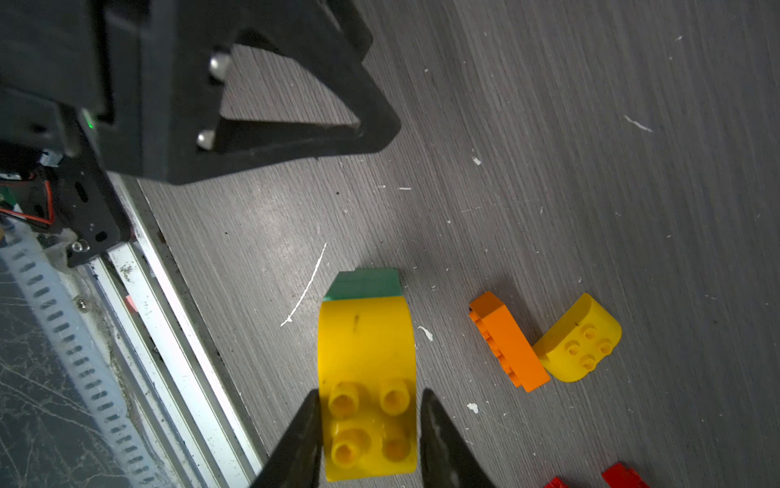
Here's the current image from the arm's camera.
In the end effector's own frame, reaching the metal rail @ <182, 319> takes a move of 170 mm to the left, 71 mm down and 122 mm forward.
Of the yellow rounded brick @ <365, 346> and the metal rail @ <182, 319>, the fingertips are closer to the yellow rounded brick.
